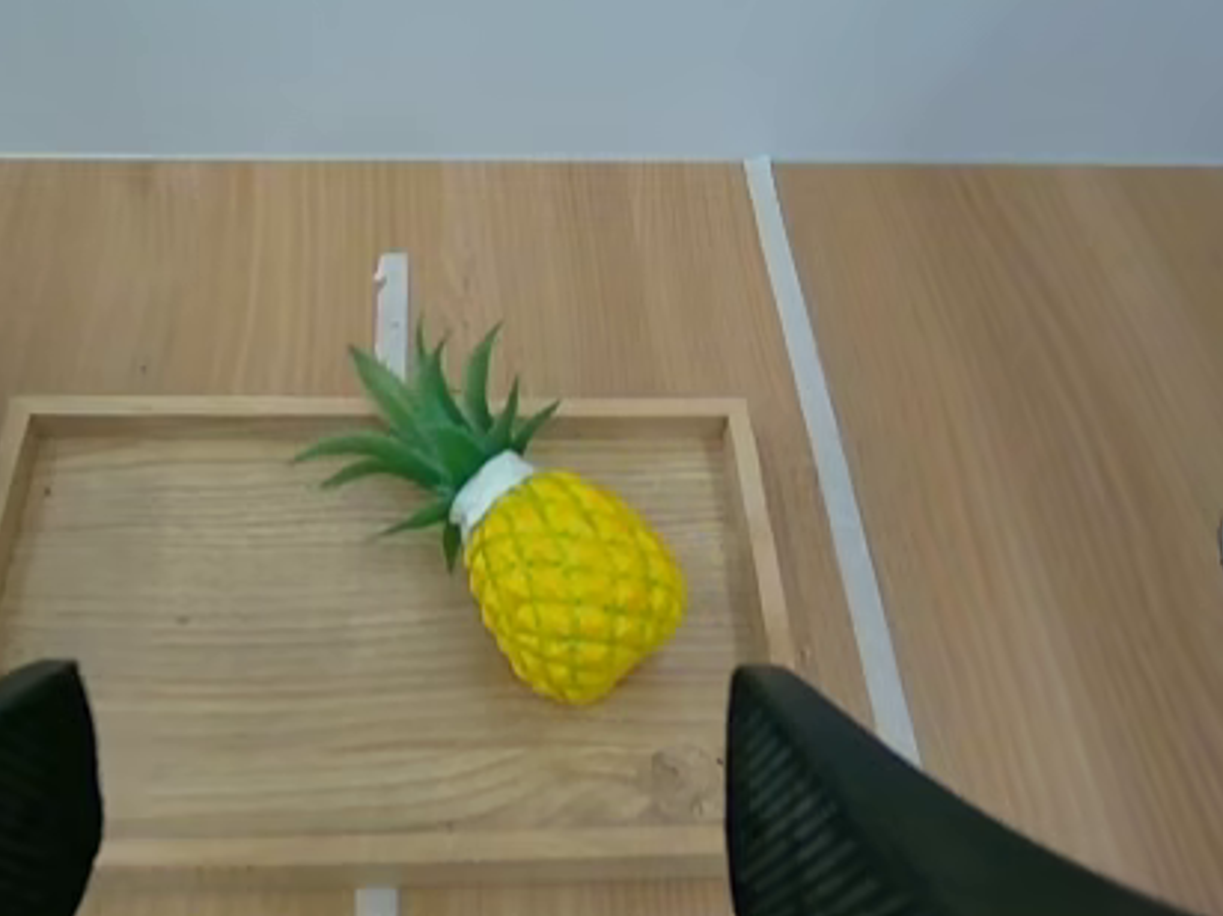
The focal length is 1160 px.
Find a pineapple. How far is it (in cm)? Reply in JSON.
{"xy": [575, 584], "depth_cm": 32.3}
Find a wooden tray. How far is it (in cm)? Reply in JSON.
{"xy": [310, 709], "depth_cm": 35.5}
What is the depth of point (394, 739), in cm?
35.1
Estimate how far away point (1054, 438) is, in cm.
44.4
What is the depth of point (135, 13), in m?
0.448
